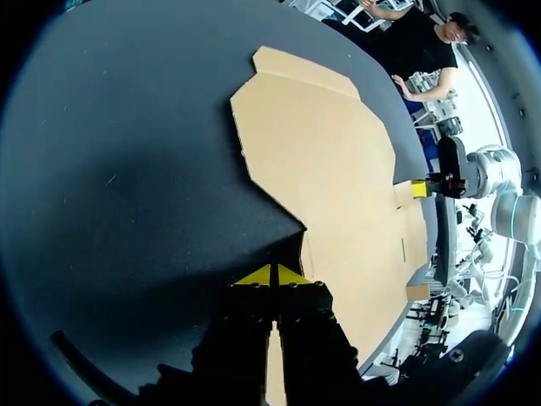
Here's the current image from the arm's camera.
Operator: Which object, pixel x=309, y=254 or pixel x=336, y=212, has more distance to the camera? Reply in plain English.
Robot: It would be pixel x=336, y=212.
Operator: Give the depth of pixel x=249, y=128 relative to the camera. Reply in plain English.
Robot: 11 centimeters.
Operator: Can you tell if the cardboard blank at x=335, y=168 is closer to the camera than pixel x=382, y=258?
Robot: yes
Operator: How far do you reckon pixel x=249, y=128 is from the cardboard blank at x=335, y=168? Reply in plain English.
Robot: Just about 9 centimeters.
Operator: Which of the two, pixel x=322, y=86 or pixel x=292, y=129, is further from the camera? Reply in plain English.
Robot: Pixel x=322, y=86 is the more distant one.
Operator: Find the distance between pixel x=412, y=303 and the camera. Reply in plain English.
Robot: About 26 centimeters from the camera.
